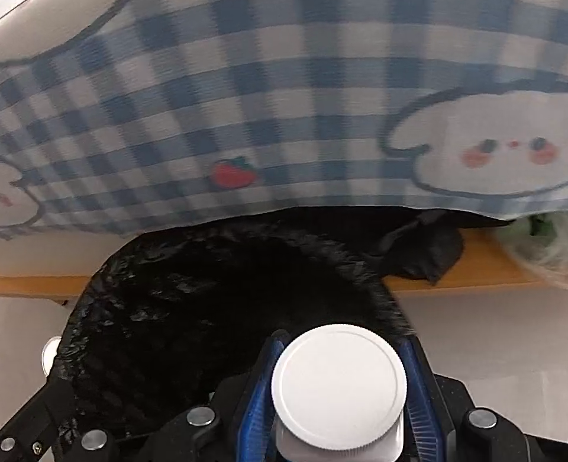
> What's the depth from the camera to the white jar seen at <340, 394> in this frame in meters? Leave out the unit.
0.088
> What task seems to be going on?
Throwing away a white-capped container
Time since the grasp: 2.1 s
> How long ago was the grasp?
The grasp was 2.1 s ago.
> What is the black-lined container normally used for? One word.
Trash
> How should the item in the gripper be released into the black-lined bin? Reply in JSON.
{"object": "white-capped container", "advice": "Hold it over the opening, then open the fingers gently."}
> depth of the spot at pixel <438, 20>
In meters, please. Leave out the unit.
0.102
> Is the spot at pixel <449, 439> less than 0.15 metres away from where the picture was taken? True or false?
true
